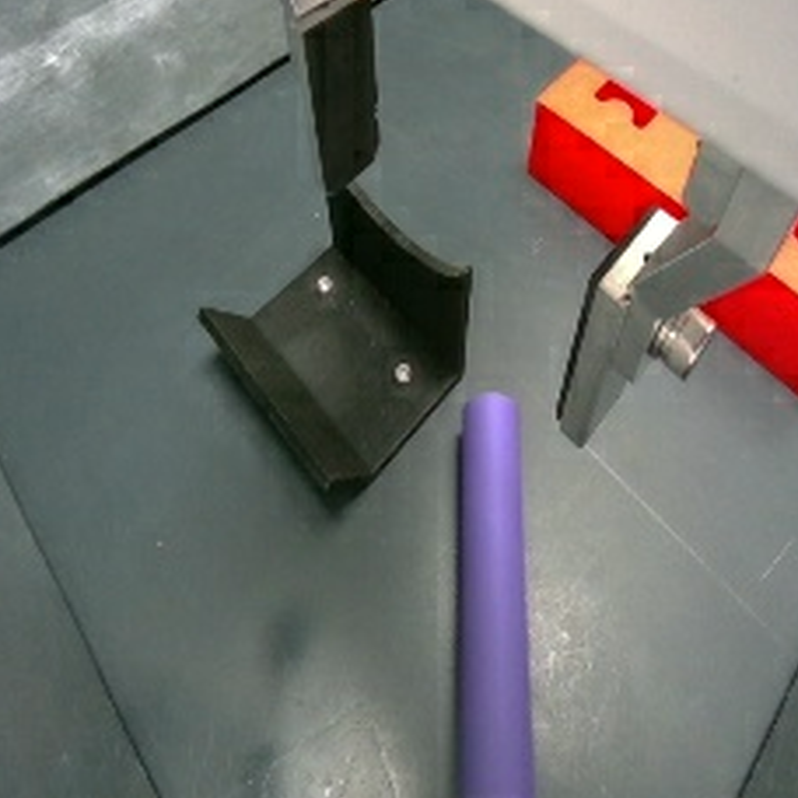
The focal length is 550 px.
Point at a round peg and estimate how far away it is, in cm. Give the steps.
Location: (498, 614)
Edge pixels: (456, 607), (526, 607)
Apparent span = 526 - 456 = 70 px
Real span ~ 3.3 cm
Distance from the camera = focal length * real span / apparent span = 550 * 3.3 / 70 = 25.9 cm
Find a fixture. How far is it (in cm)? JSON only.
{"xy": [348, 362], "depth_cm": 34.0}
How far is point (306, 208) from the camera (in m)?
0.408
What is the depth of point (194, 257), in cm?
38.7
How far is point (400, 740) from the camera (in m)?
0.256
